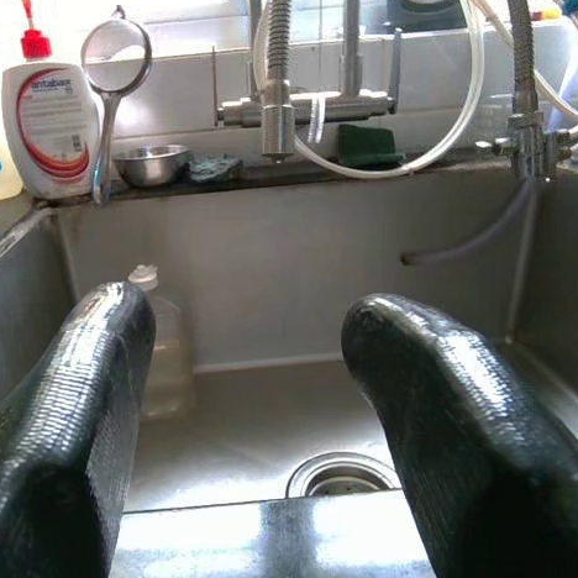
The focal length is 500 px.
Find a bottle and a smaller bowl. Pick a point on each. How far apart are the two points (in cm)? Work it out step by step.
Bottle: at (171, 395), depth ≈ 53.3 cm
Smaller bowl: at (159, 164), depth ≈ 51.7 cm
Gap in the image plane ≈ 24.4 cm
Depth gap = 53.3 − 51.7 = 1.6 cm
Total distance = √(gap in the image plane² + depth gap²) = √(24.4² + 1.6²) = 24.5 cm
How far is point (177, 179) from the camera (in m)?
0.53
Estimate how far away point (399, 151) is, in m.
0.57
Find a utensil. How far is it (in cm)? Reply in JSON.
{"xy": [117, 40], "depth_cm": 51.8}
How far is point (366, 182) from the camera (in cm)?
52.3
